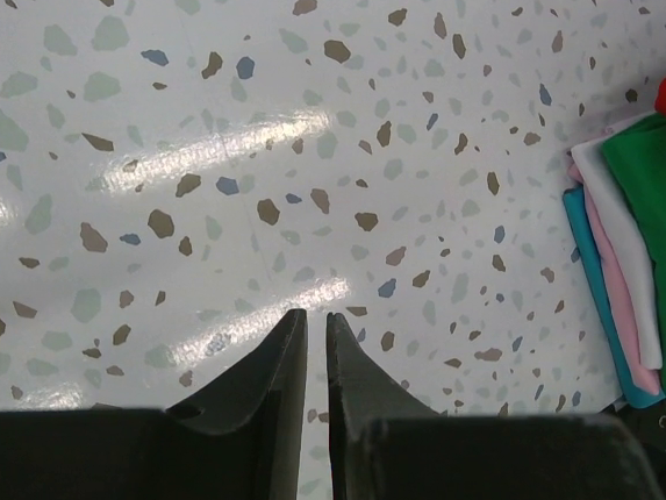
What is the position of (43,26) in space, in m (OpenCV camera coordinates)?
(-0.168, -0.130, 0.261)

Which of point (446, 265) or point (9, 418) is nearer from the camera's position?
point (9, 418)

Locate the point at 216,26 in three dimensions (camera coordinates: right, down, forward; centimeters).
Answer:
(-7.7, -14.8, 29.8)

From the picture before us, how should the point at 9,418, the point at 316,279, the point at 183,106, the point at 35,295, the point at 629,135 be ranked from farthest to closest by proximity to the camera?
the point at 629,135 → the point at 316,279 → the point at 183,106 → the point at 35,295 → the point at 9,418

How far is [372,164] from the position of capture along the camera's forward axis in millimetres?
348

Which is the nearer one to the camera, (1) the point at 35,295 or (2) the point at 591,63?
(1) the point at 35,295

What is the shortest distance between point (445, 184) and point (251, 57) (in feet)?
0.594

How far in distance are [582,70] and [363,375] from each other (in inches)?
18.03

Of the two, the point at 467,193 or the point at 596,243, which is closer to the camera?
the point at 467,193

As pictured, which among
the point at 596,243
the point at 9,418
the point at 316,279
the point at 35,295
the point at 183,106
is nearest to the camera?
the point at 9,418

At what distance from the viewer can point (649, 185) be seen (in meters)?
0.364

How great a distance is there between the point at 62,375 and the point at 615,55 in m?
0.553

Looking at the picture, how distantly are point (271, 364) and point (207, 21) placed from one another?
27.0cm

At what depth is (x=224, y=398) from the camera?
82mm

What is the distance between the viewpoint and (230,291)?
0.312m

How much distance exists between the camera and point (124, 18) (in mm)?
277

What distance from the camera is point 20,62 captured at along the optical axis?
0.847 ft

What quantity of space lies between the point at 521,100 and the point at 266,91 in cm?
23.5

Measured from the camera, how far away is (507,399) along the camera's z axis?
0.415 m

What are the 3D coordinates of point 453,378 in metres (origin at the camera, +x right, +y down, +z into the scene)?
(0.104, 0.111, 0.390)

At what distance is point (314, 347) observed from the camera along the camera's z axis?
1.112 ft

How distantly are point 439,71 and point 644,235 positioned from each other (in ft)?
0.739

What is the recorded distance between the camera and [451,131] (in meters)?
0.374
